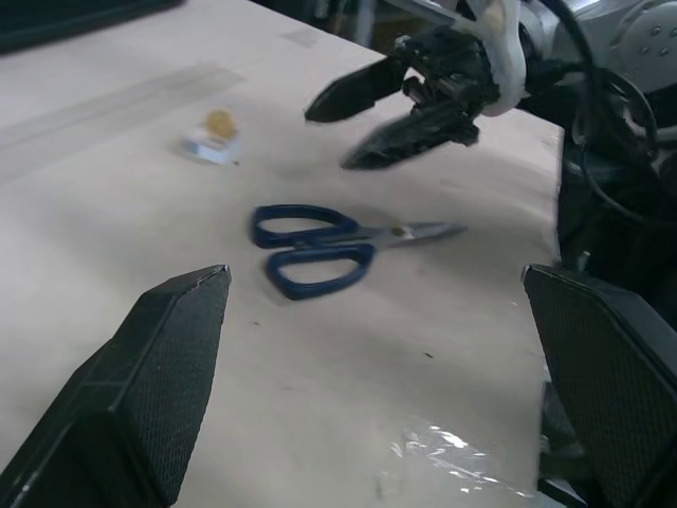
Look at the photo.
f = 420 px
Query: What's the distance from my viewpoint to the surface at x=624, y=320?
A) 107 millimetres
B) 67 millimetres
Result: B
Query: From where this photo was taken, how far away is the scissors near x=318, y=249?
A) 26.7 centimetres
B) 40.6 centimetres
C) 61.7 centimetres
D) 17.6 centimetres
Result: A
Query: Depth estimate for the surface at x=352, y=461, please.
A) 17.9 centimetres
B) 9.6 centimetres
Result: A
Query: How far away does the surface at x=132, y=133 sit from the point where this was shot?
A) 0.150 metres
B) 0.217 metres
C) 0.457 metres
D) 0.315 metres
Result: D
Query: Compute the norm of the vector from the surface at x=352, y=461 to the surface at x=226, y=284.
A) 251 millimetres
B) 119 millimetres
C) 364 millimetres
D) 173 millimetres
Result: B
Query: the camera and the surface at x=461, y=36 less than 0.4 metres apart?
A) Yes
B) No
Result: A
